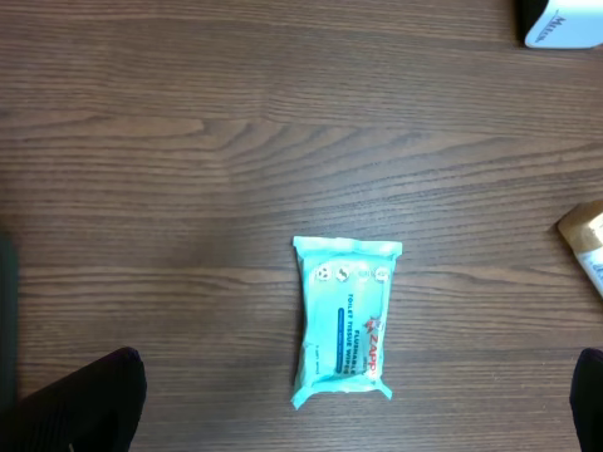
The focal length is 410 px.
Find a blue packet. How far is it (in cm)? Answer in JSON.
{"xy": [344, 264], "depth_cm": 31.9}
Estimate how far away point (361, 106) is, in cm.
35.9
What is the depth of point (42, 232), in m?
0.312
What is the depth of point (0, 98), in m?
0.317
